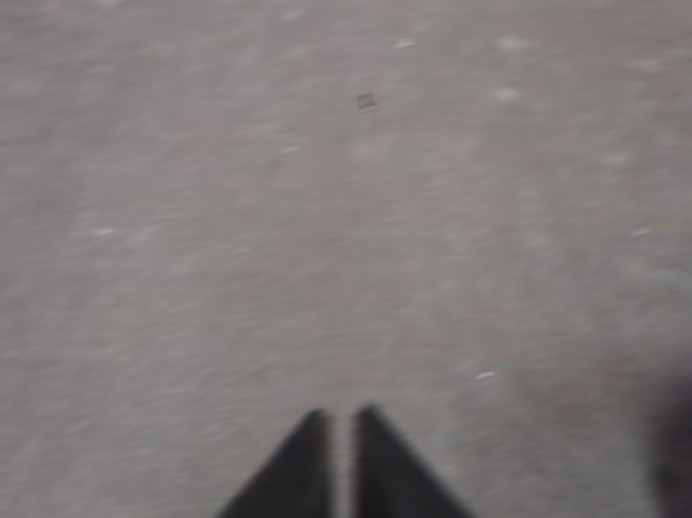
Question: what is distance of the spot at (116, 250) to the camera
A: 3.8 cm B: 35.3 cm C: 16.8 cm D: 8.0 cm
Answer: B

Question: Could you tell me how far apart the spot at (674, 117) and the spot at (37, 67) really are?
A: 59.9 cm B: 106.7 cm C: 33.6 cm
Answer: C

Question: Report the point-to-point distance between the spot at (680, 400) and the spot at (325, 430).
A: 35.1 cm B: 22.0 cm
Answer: B

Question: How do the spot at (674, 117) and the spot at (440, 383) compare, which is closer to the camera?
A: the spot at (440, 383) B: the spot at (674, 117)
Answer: A

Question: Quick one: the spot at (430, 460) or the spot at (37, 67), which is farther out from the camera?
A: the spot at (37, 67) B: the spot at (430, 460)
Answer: A

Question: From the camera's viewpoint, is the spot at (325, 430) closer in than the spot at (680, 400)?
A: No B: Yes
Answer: B

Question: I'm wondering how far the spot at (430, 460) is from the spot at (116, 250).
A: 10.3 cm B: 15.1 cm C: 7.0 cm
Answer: B

